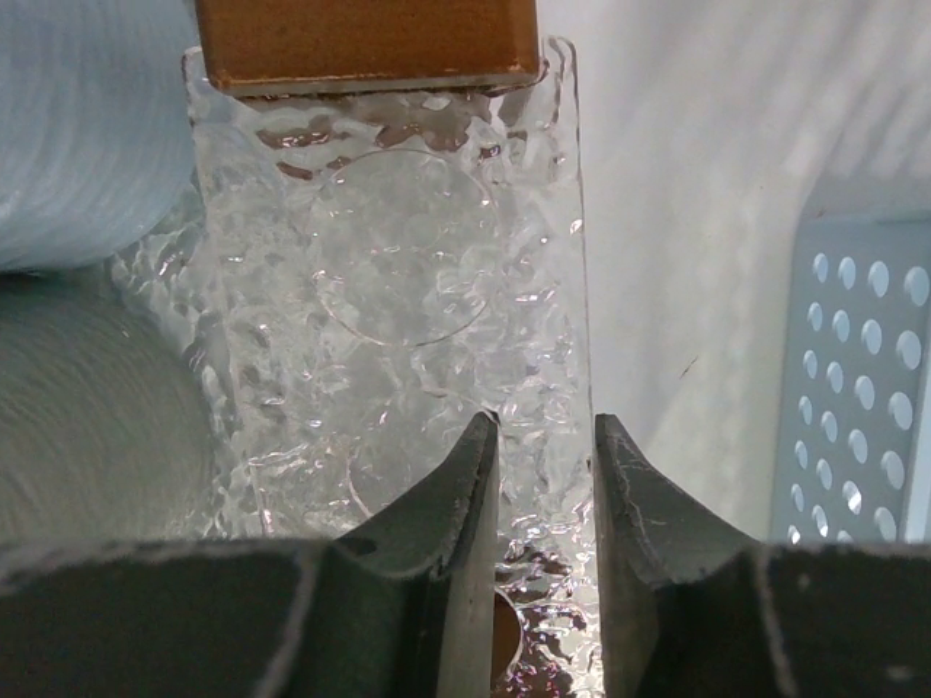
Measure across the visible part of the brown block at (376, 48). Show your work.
Actual size: about 5.9 cm
Edge pixels: (204, 48), (537, 48)
Size in the image = 537 - 204 = 333 px
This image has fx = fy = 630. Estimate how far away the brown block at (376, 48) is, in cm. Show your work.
Distance = focal length * actual size / size in the image = 630 * 5.9 / 333 = 11.2 cm
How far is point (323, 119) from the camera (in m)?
0.176
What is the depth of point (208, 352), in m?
0.192
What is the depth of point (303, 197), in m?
0.182
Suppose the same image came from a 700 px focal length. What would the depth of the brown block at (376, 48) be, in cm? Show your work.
Distance = focal length * actual size / size in the image = 700 * 5.9 / 333 = 12.4 cm
